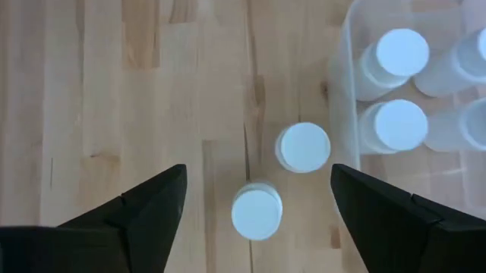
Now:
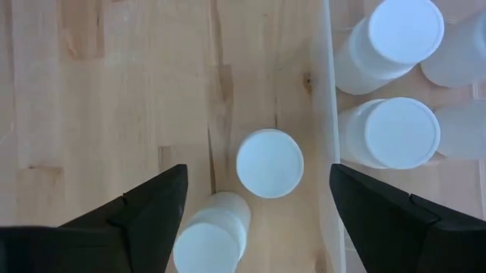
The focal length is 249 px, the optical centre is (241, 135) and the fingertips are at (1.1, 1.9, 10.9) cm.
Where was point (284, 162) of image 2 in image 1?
[316, 145]
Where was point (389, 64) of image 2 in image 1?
[390, 76]
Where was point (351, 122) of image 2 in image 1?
[363, 120]
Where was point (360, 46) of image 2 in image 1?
[369, 63]
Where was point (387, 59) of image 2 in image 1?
[389, 73]
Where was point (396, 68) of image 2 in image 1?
[395, 80]
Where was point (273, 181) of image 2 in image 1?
[308, 159]
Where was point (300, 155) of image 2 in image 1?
[327, 141]
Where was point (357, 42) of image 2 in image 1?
[367, 60]
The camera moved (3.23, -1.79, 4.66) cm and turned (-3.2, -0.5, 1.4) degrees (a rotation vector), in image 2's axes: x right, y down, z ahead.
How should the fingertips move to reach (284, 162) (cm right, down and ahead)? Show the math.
Match in image 1: (316, 145)
Lens distortion: small
Corrected for the turn = (316, 145) rotated by (3.2, 0.5, -1.4) degrees = (318, 129)
Parallax in x = 318 - 284 = 34 px
Pixels from centre = 318 - 241 = 77 px
Depth = (focal length · move right - pixels from centre · move ahead) / parallax = (249 · 3.23 - 77 · 4.66) / 34 = (804.27 - 358.82) / 34 = 445.45 / 34 = 13.1 cm
Right of the camera = (x - centre x) · depth / focal length = (284 - 241) · 13.1 / 249 = 2.3 cm
Down from the camera = (y - centre y) · depth / focal length = (162 - 135) · 13.1 / 249 = 1.4 cm
From the fingertips = (right, down, depth) - fingertips = (2.3, 1.4, 13.1) - (1.1, 1.9, 10.9) = (1.2, -0.5, 2.2) cm
Is that point where the fingertips would close? no
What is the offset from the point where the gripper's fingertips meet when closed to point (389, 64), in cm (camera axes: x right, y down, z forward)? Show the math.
Match in image 1: (390, 76)
Lens distortion: small
Corrected for the turn = (390, 76) rotated by (3.2, 0.5, -1.4) degrees = (394, 57)
Parallax in y = 57 - 64 = -7 px, too small to triangulate
Depth by eye ≈ 12.6 cm
Right of the camera ≈ 7.6 cm
Down from the camera ≈ -3.7 cm
From the fingertips = (right, down, depth) - fingertips = (7.6, -3.7, 12.6) - (1.1, 1.9, 10.9) = (6.5, -5.6, 1.7) cm
Is that point where the fingertips would close? no
